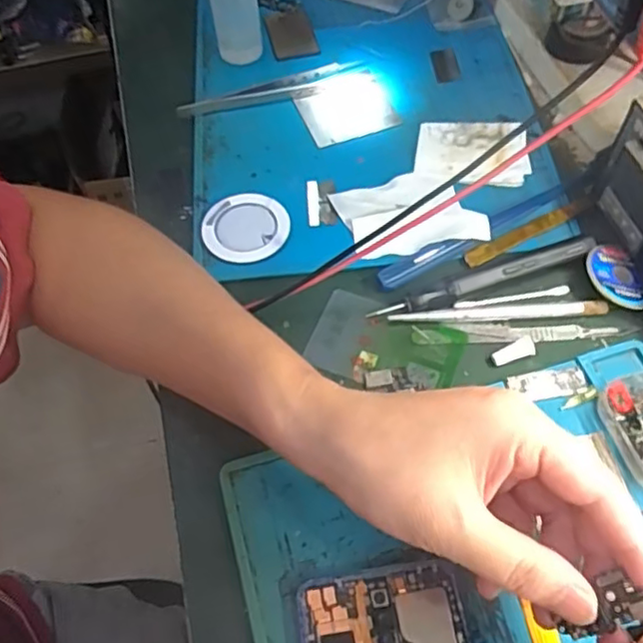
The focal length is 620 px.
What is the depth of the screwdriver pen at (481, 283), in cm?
37.4
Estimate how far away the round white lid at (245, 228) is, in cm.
41.3
